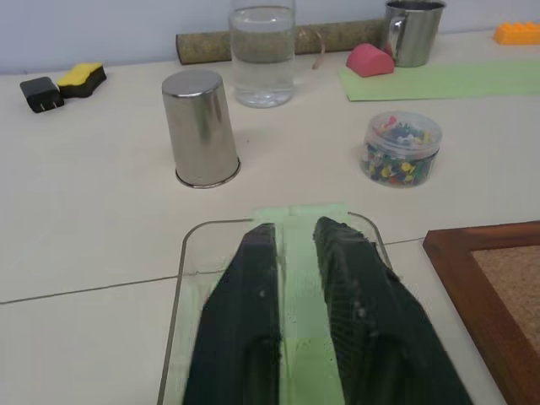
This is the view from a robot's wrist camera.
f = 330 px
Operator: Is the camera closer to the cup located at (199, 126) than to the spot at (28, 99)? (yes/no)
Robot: yes
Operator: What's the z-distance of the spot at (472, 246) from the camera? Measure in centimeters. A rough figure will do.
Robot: 22 cm.
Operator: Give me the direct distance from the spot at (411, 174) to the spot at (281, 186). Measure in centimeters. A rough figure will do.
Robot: Estimated: 11 cm.
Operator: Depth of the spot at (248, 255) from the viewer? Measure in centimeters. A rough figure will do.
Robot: Around 8 cm.
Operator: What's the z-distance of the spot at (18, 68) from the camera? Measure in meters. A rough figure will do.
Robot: I'd estimate 0.50 m.
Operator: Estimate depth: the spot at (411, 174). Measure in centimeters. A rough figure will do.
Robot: 28 cm.
